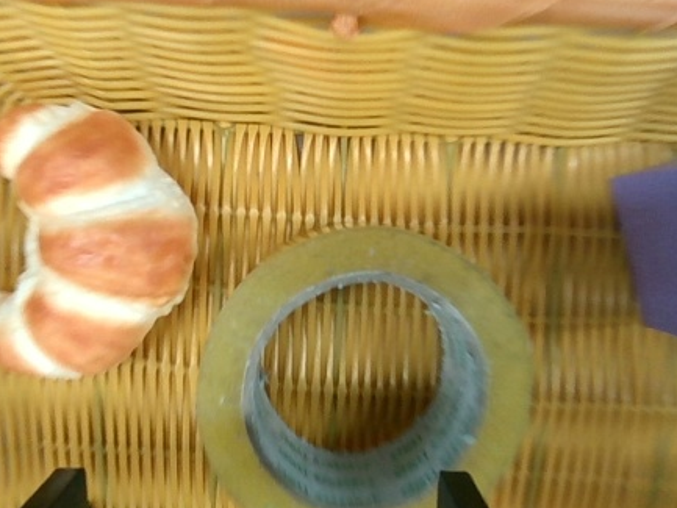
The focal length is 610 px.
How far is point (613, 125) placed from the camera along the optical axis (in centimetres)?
23.0

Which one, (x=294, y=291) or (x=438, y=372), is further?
(x=438, y=372)

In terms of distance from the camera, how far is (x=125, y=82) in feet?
0.708

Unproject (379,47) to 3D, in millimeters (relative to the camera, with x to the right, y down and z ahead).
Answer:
(12, -65, 194)

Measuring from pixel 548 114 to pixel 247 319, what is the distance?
130mm

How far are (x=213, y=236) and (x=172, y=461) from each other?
0.313 ft

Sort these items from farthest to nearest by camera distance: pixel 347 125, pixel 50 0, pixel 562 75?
pixel 347 125 > pixel 562 75 > pixel 50 0

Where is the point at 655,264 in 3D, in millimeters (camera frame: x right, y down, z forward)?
(113, 4, 223)

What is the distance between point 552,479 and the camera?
0.252 meters

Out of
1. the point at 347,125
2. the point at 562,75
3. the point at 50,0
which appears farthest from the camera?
the point at 347,125

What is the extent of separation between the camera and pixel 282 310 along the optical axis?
194mm

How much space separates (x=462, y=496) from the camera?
13.5 cm

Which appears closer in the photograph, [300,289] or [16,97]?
[300,289]

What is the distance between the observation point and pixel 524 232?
24.5 cm

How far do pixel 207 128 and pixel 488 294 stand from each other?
0.124 m

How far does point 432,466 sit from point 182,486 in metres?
0.107

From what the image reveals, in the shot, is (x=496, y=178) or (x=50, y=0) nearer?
(x=50, y=0)

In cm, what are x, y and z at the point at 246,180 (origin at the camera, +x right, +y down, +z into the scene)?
(-3.7, -2.9, 24.0)

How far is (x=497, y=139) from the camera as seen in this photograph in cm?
24.1

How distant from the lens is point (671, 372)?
9.81 inches

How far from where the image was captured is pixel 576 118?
0.225 metres

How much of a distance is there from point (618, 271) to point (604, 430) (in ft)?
0.215

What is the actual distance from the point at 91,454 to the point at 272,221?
123 millimetres
